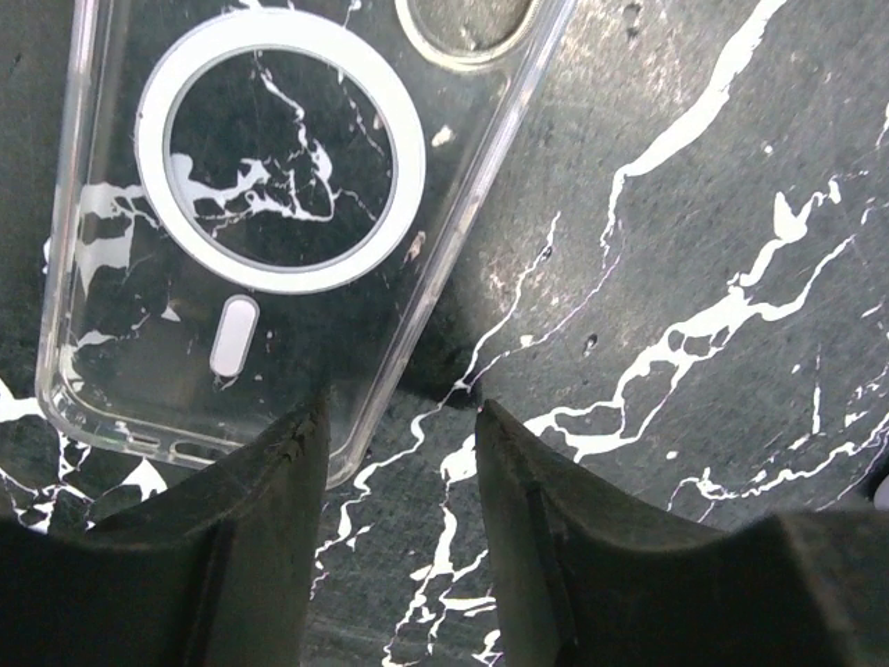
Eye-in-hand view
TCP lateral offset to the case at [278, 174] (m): left by 0.024
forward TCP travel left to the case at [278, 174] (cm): 2.0
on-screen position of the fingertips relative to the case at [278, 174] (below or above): below
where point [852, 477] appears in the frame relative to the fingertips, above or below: below
